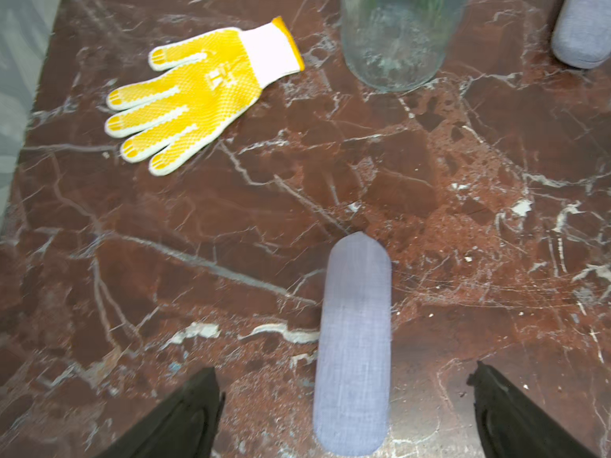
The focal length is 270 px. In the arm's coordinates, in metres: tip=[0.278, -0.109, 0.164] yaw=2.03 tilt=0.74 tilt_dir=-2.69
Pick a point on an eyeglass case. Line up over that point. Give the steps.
Eyeglass case: pixel (353, 343)
Where the gripper would land: (345, 341)
Error right in the picture ≈ 0.006 m
Error up in the picture ≈ -0.002 m
Picture right, in the arm's axes = (cos(yaw), sin(yaw)) = (cos(2.03), sin(2.03)) = (-0.443, 0.896)
Picture up, in the arm's axes = (-sin(yaw), cos(yaw)) = (-0.896, -0.443)
Move = error right × picture right + error up × picture up = 0.006 × (-0.443, 0.896) + (-0.002) × (-0.896, -0.443) = (-0.001, 0.006) m
Goal = tip + move = (0.278, -0.109) + (-0.001, 0.006) = (0.277, -0.103) m
Length of the move = √((-0.001)² + 0.006²) = 0.006 m
Lined up to begin with (within 0.02 m)? 0.006 < 0.02, so yes
